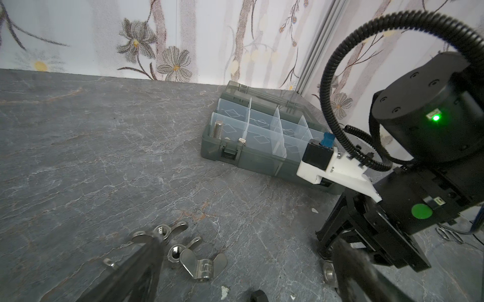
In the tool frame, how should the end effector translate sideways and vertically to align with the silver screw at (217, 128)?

It's 5.3 centimeters to the left and 2.1 centimeters down in the gripper's frame.

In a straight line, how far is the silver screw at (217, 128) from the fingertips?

Around 23.9 centimeters, I'd say.

